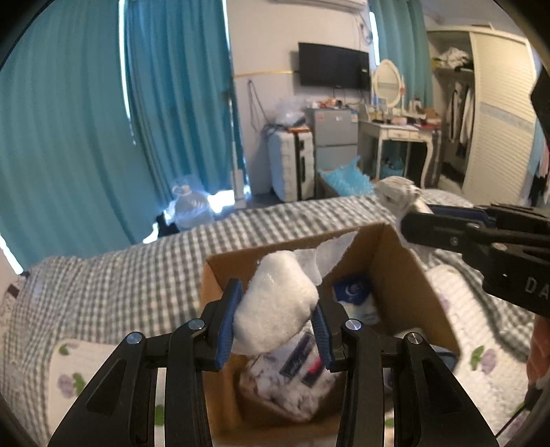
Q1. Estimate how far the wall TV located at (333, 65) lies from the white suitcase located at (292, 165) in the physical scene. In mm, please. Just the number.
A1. 1066

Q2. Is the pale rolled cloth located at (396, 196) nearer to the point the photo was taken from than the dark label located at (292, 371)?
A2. Yes.

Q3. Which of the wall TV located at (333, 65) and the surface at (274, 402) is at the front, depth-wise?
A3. surface at (274, 402)

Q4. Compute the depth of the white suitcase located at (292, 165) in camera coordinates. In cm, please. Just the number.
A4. 155.5

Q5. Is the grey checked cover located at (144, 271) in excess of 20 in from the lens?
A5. No.

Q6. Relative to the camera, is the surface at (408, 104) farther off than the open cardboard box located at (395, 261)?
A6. Yes.

